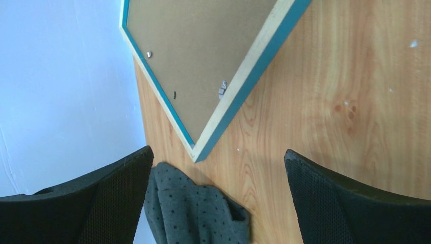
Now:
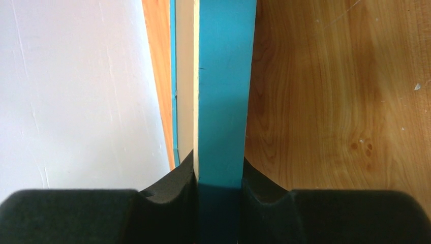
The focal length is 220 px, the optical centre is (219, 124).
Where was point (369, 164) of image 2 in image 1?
[350, 127]
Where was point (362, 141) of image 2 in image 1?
[346, 102]
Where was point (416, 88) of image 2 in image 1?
[412, 45]
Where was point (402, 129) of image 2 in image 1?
[389, 91]
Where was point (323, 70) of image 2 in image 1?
[315, 24]
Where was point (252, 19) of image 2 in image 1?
moved
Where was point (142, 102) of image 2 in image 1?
[115, 59]
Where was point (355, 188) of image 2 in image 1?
[333, 151]
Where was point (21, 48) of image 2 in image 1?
out of view
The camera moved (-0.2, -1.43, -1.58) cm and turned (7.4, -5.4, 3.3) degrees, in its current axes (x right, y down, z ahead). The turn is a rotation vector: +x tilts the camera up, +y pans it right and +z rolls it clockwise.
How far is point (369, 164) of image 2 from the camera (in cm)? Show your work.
In image 1: (350, 127)
Lens distortion: small
With the camera's turn undone = (350, 127) rotated by (-7.4, 5.4, -3.3) degrees = (382, 148)
Disparity in y = 148 - 164 = -16 px
Pixels from centre = 148 - 124 = 24 px
Depth = (focal length * move down - pixels from centre * move ahead) / disparity = (220 * (-1.43) - 24 * (-1.58)) / (-16) = (-314.6 - (-37.92)) / (-16) = -276.68 / (-16) = 17.3 cm
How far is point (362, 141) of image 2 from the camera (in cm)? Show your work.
In image 1: (346, 102)
Lens distortion: small
With the camera's turn undone = (346, 102) rotated by (-7.4, 5.4, -3.3) degrees = (374, 122)
Disparity in y = 122 - 141 = -19 px
Pixels from centre = 122 - 124 = -2 px
Depth = (focal length * move down - pixels from centre * move ahead) / disparity = (220 * (-1.43) - (-2) * (-1.58)) / (-19) = (-314.6 - 3.16) / (-19) = -317.76 / (-19) = 16.7 cm
